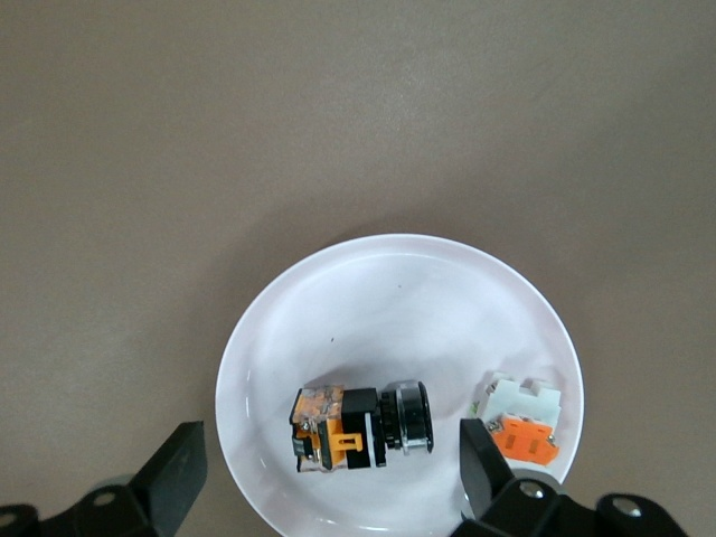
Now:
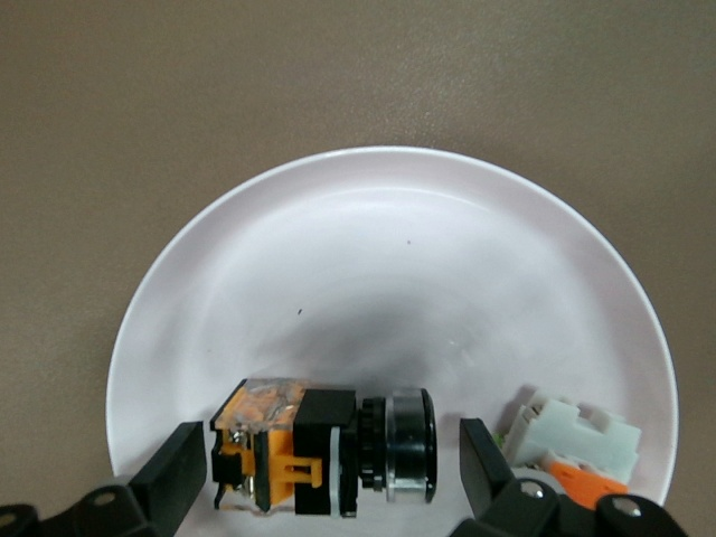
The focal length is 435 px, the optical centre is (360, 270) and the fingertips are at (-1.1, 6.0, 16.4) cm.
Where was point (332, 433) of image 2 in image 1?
[365, 417]
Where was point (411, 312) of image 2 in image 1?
[406, 332]
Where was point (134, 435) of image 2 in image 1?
[233, 434]
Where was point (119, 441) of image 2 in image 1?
[224, 439]
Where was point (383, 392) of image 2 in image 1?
[393, 386]
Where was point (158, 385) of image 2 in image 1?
[243, 400]
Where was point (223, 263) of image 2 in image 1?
[278, 316]
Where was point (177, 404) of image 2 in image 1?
[257, 411]
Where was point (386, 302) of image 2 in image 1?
[389, 327]
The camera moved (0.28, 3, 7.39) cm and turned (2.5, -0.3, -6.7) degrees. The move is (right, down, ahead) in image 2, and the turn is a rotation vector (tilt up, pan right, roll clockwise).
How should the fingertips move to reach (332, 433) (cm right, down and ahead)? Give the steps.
In image 1: (365, 417)
Lens distortion: small
Corrected for the turn = (365, 417) rotated by (-2.5, 0.3, 6.7) degrees = (349, 438)
Shift in x = 349 - 332 = 17 px
Pixels from centre = 349 - 360 = -11 px
Depth = (focal length * move right - pixels from centre * move ahead) / shift = (435 * 0.28 - (-11) * 7.39) / 17 = (121.8 - (-81.29)) / 17 = 203.09 / 17 = 11.9 cm
Right of the camera = (x - centre x) * depth / focal length = (332 - 360) * 11.9 / 435 = -0.8 cm
Down from the camera = (y - centre y) * depth / focal length = (433 - 270) * 11.9 / 435 = 4.5 cm
Offset = (right, down, depth) - fingertips = (-0.8, 4.5, 11.9) - (-1.1, 6.0, 16.4) = (0.3, -1.5, -4.5) cm
If I closed now, would that point be between the fingertips? no
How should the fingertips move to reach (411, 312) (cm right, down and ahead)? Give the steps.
In image 1: (406, 332)
Lens distortion: small
Corrected for the turn = (406, 332) rotated by (-2.5, 0.3, 6.7) degrees = (400, 357)
Shift in y = 357 - 312 = 45 px
Pixels from centre = 357 - 270 = 87 px
Depth = (focal length * move down - pixels from centre * move ahead) / shift = (435 * 3 - 87 * 7.39) / 45 = (1305 - 642.93) / 45 = 662.07 / 45 = 14.7 cm
Right of the camera = (x - centre x) * depth / focal length = (411 - 360) * 14.7 / 435 = 1.7 cm
Down from the camera = (y - centre y) * depth / focal length = (312 - 270) * 14.7 / 435 = 1.4 cm
Offset = (right, down, depth) - fingertips = (1.7, 1.4, 14.7) - (-1.1, 6.0, 16.4) = (2.8, -4.6, -1.7) cm
If I closed now, would that point be between the fingertips? no
